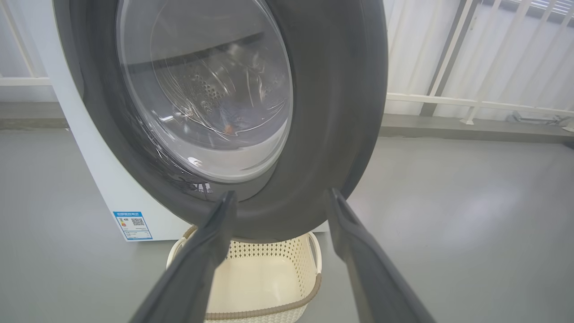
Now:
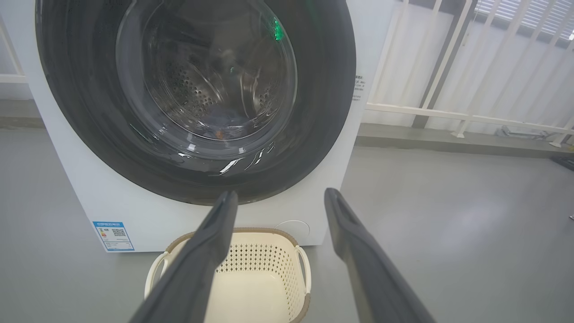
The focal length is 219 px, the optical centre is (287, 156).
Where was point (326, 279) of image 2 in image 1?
[335, 264]
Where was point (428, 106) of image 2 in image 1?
[435, 94]
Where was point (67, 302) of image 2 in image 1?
[92, 288]
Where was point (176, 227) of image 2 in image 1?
hidden
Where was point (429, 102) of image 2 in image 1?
[437, 88]
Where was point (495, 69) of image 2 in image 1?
[505, 53]
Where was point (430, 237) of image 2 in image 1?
[438, 223]
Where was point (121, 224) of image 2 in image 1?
[139, 214]
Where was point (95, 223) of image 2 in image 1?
[115, 213]
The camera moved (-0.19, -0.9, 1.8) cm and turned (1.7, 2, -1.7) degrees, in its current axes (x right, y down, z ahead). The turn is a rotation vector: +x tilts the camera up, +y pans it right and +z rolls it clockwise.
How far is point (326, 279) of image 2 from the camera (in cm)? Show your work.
Match in image 1: (335, 264)
Lens distortion: small
Corrected for the turn = (335, 264) rotated by (-1.7, -2, 1.7) degrees = (324, 273)
Disparity in y = 273 - 279 = -6 px, too small to triangulate
Estimated depth ≈ 55.3 cm
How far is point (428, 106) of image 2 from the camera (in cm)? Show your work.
Match in image 1: (435, 94)
Lens distortion: small
Corrected for the turn = (435, 94) rotated by (-1.7, -2, 1.7) degrees = (425, 106)
Disparity in x = 425 - 428 = -3 px, too small to triangulate
Estimated depth ≈ 137.2 cm
